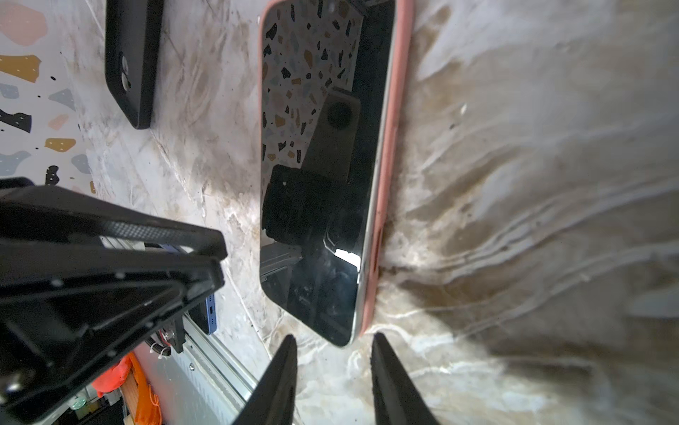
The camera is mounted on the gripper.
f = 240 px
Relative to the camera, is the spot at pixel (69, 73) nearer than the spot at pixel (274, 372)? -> No.
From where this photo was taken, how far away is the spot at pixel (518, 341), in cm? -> Approx. 8.8 cm.
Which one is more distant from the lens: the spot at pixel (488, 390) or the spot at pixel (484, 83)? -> The spot at pixel (488, 390).
